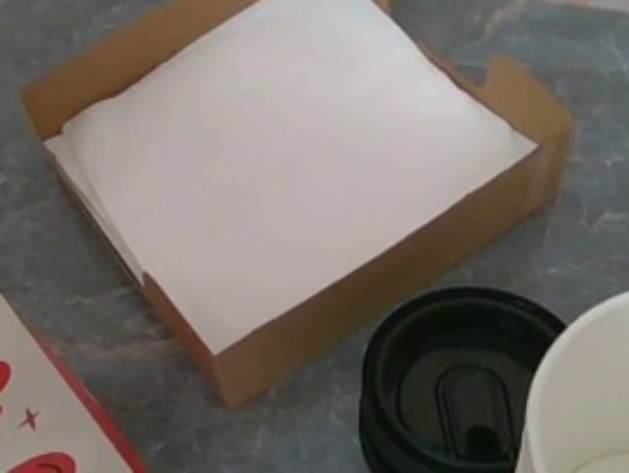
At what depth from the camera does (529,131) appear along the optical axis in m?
0.481

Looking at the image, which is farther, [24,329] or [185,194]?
[185,194]

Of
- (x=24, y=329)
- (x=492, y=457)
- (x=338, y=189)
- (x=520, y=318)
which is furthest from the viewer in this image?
(x=338, y=189)

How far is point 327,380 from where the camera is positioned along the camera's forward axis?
43.9 centimetres

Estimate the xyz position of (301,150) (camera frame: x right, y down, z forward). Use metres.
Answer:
(-0.008, -0.046, 0.493)

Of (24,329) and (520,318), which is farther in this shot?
(520,318)

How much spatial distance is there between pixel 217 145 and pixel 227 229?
5.7 cm

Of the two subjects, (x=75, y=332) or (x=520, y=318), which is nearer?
(x=520, y=318)

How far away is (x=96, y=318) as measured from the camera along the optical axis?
468 mm

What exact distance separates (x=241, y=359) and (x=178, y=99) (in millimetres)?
186

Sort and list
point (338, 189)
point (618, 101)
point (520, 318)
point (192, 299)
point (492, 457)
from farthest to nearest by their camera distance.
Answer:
point (618, 101)
point (338, 189)
point (192, 299)
point (520, 318)
point (492, 457)

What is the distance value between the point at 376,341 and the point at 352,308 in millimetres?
48

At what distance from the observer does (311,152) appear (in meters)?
0.492

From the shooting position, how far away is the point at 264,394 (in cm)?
43.6

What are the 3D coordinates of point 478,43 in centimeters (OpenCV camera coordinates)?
(9.6, -11.4, 56.1)

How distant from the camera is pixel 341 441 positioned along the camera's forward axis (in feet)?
1.380

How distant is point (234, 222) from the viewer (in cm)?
46.6

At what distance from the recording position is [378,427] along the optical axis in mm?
362

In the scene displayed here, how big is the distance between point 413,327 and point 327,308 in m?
0.043

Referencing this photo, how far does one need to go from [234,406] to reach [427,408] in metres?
0.097

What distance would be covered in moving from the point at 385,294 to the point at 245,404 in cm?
8.5

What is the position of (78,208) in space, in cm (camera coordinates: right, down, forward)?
(-13.5, -1.6, 51.1)

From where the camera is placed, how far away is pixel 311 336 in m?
0.424
